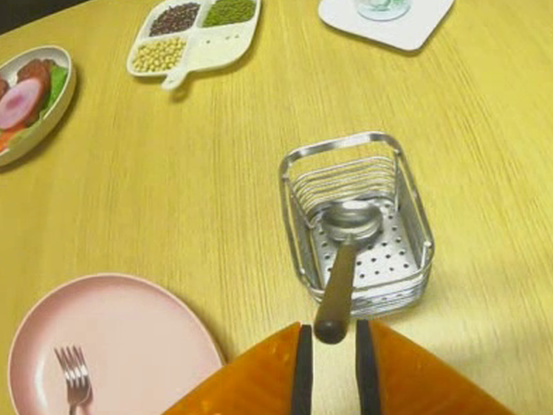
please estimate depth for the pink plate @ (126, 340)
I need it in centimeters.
About 32.6 cm.
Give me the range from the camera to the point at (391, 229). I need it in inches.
About 12.3 in.
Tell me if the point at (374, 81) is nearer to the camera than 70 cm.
Yes.
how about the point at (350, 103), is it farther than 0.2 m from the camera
Yes.
